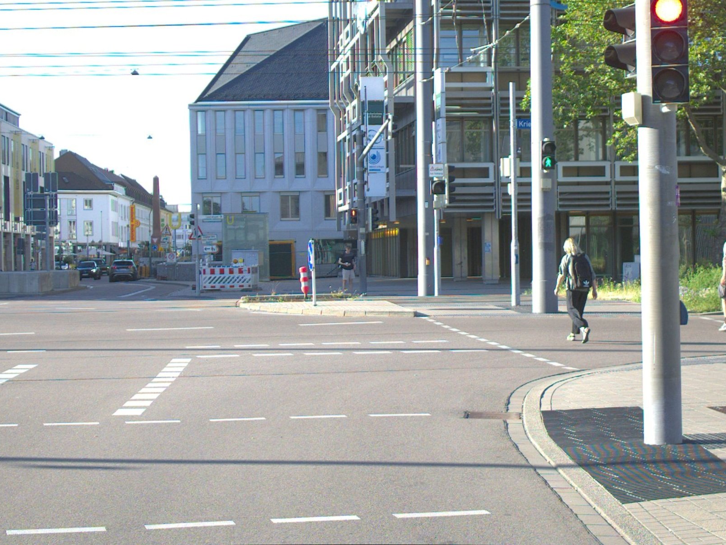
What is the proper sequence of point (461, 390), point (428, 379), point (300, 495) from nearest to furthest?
point (300, 495)
point (461, 390)
point (428, 379)

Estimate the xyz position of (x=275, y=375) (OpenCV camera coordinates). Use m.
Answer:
(-1.01, 1.18, 17.88)

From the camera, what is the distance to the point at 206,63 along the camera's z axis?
3696 centimetres

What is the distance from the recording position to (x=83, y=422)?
43.0 feet

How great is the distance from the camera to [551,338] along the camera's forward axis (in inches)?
933

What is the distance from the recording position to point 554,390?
1573cm

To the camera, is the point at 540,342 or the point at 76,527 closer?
the point at 76,527

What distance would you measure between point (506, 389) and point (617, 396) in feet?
4.55

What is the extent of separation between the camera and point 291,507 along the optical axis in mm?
8995

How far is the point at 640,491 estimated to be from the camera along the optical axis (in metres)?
9.31

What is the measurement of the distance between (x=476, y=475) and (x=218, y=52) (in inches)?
983

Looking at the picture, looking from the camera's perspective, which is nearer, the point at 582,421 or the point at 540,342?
the point at 582,421

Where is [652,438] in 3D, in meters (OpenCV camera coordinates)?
(2.17, 1.23, 11.65)

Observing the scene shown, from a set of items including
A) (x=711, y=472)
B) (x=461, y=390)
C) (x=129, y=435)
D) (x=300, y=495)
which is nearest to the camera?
(x=300, y=495)

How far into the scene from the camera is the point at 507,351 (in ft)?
70.3

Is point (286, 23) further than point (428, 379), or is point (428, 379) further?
point (286, 23)

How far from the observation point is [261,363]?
775 inches

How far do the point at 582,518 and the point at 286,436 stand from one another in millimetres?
4083

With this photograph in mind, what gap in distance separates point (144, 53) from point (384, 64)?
126 ft

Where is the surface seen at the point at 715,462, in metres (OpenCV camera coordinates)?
(2.40, 1.29, 10.64)

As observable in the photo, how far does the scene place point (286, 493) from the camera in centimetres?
950

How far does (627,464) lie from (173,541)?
3917 mm

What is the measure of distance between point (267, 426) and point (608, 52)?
4659 cm
